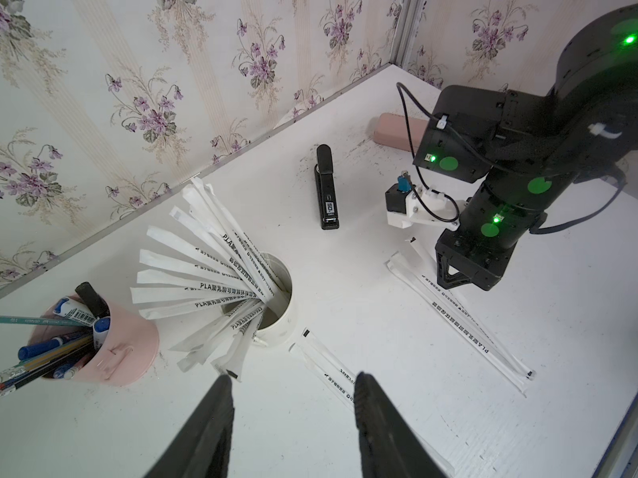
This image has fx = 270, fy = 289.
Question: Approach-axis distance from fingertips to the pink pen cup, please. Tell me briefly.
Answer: 169 millimetres.

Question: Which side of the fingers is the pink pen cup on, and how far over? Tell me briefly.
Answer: Best guess: 219 millimetres left.

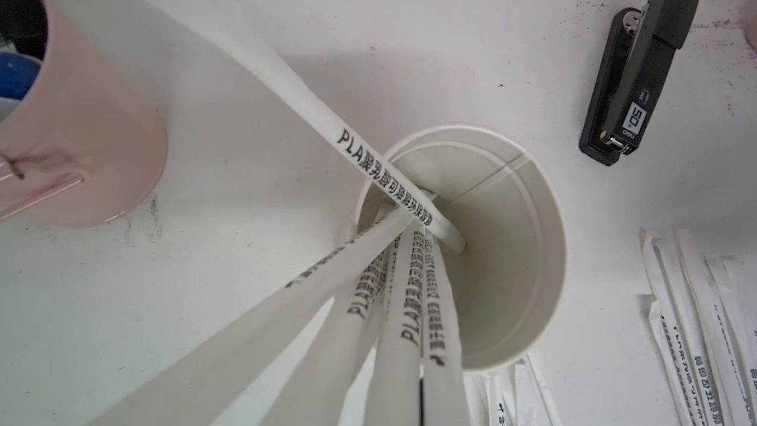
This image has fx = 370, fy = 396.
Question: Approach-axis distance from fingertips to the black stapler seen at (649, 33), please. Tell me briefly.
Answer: 247 millimetres.

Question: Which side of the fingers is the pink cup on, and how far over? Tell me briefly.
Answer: Best guess: 139 millimetres left.

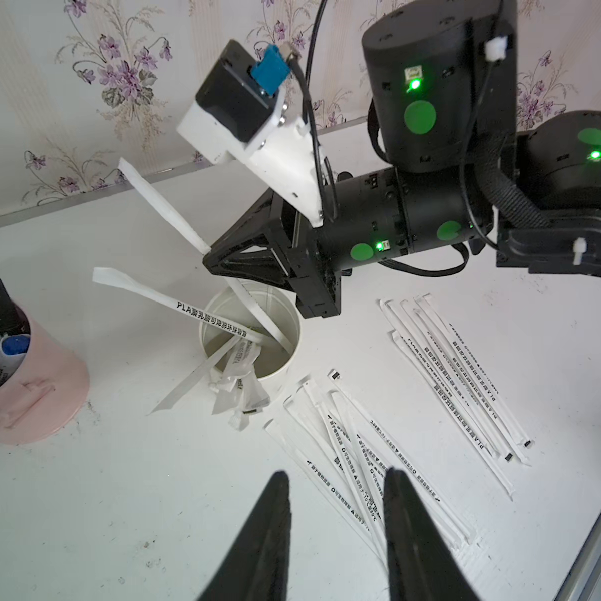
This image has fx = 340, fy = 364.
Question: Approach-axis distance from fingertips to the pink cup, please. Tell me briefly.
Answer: 156 millimetres.

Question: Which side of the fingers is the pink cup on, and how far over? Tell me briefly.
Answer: Best guess: 256 millimetres left.

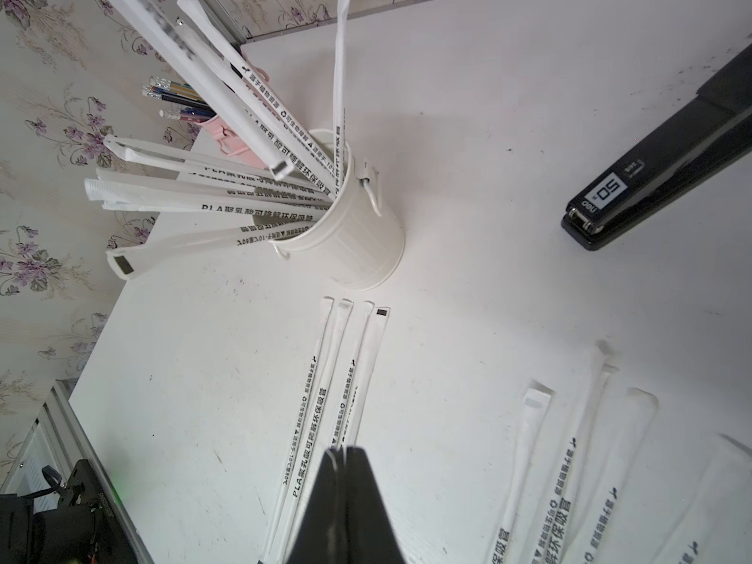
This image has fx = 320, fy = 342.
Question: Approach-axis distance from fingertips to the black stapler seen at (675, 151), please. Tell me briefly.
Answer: 142 millimetres.

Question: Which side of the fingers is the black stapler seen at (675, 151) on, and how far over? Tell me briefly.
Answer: Best guess: 200 millimetres right.

